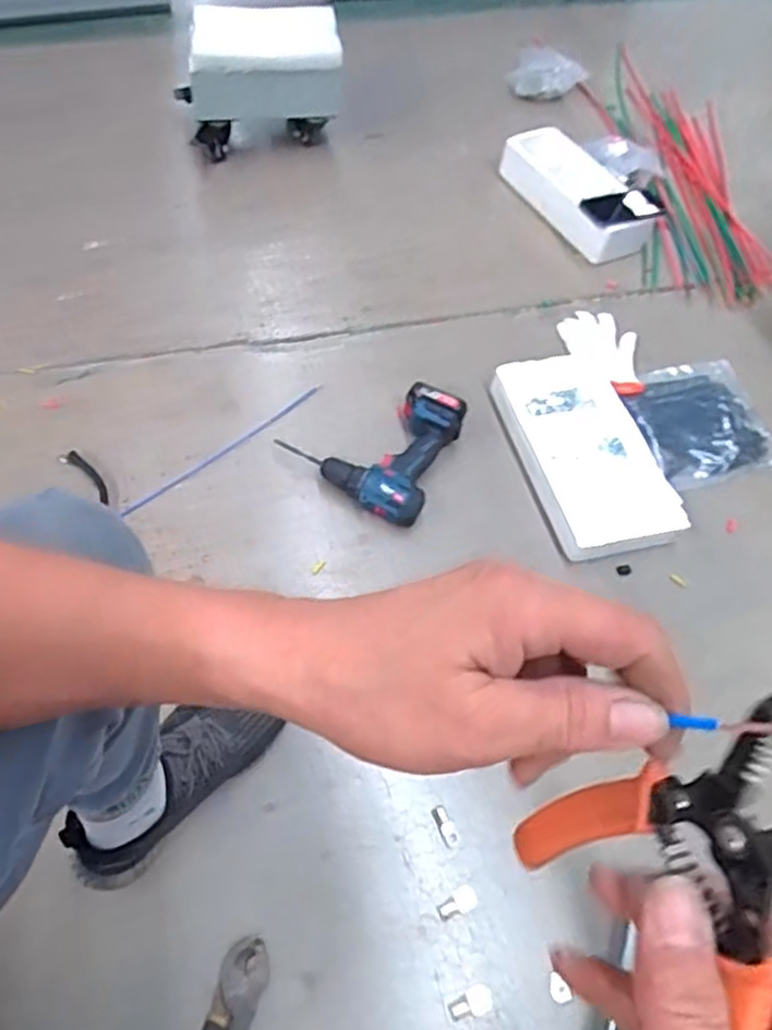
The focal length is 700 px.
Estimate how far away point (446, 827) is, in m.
0.777
